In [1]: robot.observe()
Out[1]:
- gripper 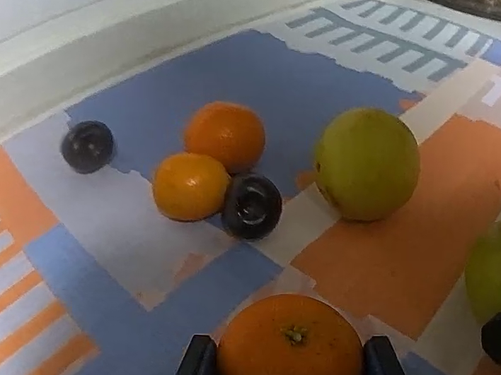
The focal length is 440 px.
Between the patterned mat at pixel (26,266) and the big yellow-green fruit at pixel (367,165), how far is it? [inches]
Roughly 6 inches.
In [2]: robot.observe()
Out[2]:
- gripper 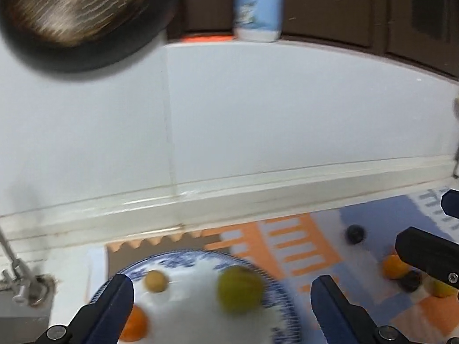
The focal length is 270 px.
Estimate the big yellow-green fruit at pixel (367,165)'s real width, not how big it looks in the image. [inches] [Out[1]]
Roughly 2 inches.
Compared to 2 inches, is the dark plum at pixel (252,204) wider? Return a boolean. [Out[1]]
False
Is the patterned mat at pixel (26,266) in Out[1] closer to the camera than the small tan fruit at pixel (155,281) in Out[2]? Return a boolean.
True
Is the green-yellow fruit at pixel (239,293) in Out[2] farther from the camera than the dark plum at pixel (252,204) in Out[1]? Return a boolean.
True
